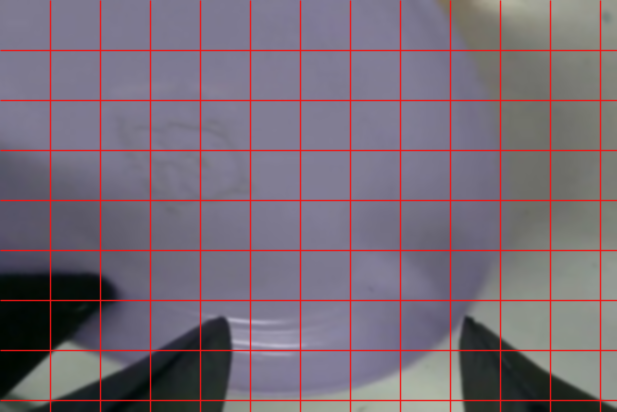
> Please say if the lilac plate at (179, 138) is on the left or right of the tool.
left
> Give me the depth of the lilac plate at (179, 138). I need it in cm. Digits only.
17.8
